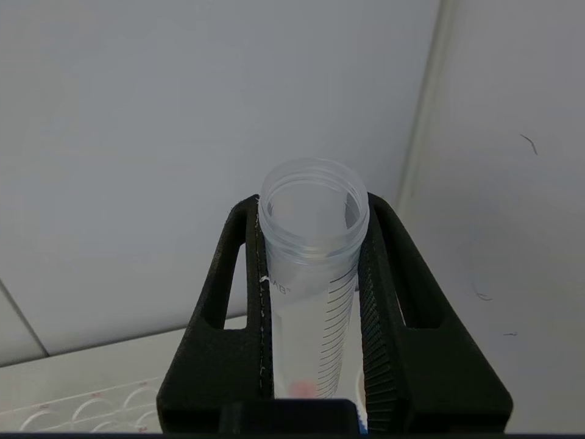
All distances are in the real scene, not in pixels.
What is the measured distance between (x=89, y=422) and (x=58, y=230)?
0.567ft

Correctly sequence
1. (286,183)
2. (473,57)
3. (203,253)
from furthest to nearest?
(203,253) > (473,57) > (286,183)

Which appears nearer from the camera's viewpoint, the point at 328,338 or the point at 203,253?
the point at 328,338

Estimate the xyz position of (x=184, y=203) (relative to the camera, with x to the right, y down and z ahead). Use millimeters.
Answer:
(-98, -14, 357)

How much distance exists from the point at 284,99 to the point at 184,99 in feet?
0.27

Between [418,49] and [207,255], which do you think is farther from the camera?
[207,255]

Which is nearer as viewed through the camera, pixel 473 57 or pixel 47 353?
pixel 473 57

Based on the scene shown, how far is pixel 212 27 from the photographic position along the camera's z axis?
0.28 m

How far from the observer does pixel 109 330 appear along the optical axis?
420 mm

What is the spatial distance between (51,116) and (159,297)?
0.694 ft

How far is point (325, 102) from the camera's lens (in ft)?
1.13

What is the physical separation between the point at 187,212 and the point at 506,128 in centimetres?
26.9

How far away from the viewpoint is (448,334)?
106mm

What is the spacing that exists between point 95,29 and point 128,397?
311 millimetres

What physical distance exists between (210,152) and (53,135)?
11.7cm

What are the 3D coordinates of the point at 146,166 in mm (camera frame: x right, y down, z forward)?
(-121, -44, 323)

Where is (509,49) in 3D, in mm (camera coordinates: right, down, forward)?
(150, -118, 281)

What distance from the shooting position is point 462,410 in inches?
3.44

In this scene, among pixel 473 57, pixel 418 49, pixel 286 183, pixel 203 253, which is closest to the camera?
pixel 286 183

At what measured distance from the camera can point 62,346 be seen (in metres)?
0.41

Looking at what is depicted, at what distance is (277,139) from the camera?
1.146 ft

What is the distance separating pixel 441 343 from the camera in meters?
0.10

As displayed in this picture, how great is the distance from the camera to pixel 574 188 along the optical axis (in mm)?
253
